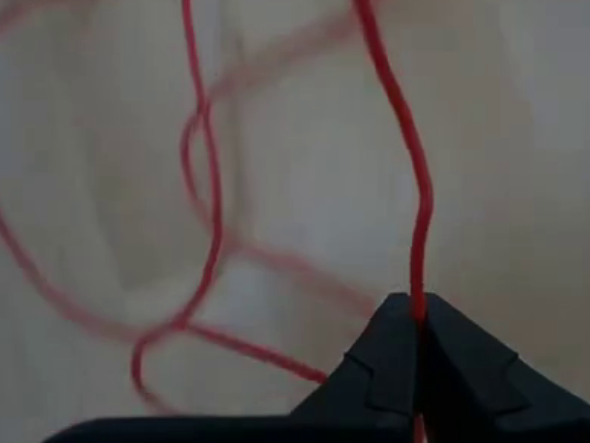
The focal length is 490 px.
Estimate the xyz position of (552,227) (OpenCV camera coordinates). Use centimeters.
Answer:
(6.7, 0.2, 12.1)

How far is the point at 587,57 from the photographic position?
121mm

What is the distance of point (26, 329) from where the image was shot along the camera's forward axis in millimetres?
166

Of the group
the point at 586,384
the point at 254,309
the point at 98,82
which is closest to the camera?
the point at 586,384

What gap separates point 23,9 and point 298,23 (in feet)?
0.311

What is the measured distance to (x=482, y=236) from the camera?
12.6cm

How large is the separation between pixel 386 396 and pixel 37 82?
160 millimetres

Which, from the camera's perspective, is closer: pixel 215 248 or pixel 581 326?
pixel 581 326

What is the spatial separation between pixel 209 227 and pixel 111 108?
0.050 meters

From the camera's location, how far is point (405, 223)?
0.133 metres

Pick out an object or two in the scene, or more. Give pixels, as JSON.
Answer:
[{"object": "red cord", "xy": [417, 154]}]

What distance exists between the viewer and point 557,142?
122 mm

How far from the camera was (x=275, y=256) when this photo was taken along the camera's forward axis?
143 mm

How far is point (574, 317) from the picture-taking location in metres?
0.117

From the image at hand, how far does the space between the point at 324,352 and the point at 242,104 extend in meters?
0.076

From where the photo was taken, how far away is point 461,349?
71 millimetres

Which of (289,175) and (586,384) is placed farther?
(289,175)

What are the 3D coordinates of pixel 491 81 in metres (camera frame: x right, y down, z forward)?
(0.054, -0.038, 0.128)
